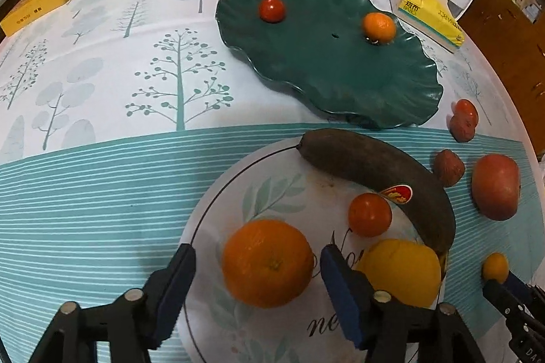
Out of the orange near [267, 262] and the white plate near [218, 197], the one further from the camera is the white plate.
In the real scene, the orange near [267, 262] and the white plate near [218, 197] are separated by 58 millimeters, point to point.
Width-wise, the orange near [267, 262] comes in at 45 millimeters.
